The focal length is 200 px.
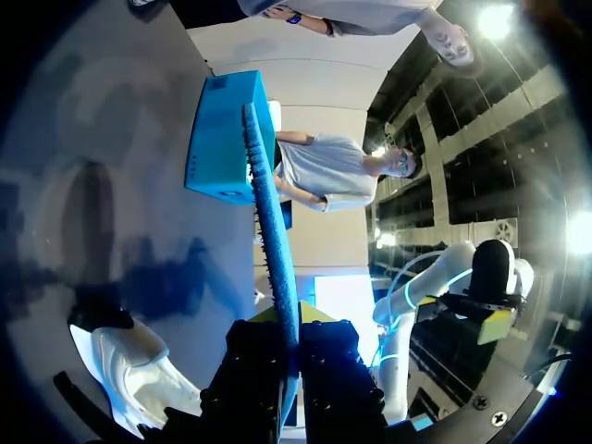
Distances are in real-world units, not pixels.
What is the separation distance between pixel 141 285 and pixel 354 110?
2.691 meters

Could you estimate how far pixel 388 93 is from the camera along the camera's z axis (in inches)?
172.02

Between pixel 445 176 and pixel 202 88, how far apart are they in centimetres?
451.8

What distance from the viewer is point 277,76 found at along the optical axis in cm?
163.7

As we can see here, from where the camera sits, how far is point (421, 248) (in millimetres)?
4034

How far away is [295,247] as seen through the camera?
237.5cm

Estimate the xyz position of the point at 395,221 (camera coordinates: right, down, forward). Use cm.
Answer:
(294.4, -14.4, 516.7)

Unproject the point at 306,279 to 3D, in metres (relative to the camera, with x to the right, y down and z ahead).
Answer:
(0.148, 0.644, 2.301)

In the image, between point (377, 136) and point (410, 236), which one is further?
point (377, 136)

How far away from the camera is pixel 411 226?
14.567 ft

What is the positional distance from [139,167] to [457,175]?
4.498 metres

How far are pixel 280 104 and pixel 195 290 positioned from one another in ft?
8.113

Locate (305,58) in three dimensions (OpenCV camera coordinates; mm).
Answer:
(108, -1597, 1350)

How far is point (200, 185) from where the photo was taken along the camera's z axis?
36.1cm

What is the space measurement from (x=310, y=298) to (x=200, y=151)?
214.3 centimetres

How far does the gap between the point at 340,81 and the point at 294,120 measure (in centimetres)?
83.1

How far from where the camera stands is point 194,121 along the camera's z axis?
358 millimetres

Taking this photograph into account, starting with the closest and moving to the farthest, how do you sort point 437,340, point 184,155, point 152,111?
point 152,111, point 184,155, point 437,340

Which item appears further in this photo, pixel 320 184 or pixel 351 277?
pixel 351 277

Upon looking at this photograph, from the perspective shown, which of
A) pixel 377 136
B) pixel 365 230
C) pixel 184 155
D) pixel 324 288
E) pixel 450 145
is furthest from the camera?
pixel 377 136

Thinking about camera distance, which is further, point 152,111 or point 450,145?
point 450,145

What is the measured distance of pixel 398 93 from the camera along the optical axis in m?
4.299

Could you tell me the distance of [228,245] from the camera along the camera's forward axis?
63.5 cm
